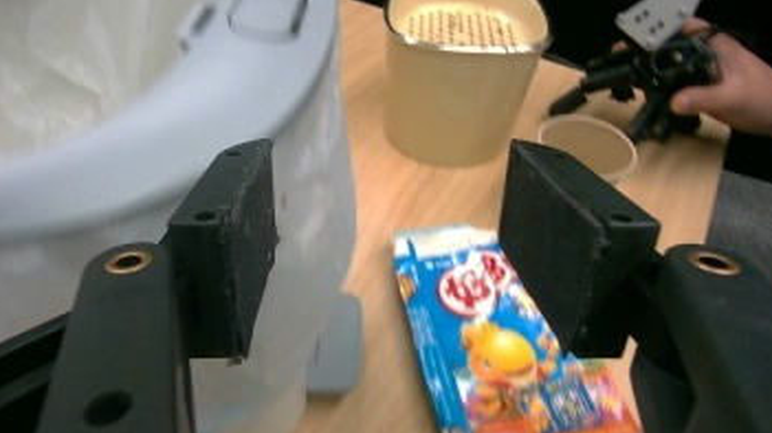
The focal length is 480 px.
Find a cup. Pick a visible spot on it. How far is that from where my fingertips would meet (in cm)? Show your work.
Where the fingertips would meet: pixel (399, 199), depth ≈ 11.2 cm
Cup: pixel (467, 23), depth ≈ 46.1 cm
Forward = object depth - fingertip depth = 46.1 - 11.2 = 34.9 cm
Right of the fingertips ≈ 9.7 cm
Down from the fingertips ≈ -16.5 cm
Distance = √(forward² + right² + down²) = √(34.9² + 9.7² + (-16.5)²) = 39.8 cm
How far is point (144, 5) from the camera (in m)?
0.226
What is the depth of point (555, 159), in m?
0.097
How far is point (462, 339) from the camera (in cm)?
31.8
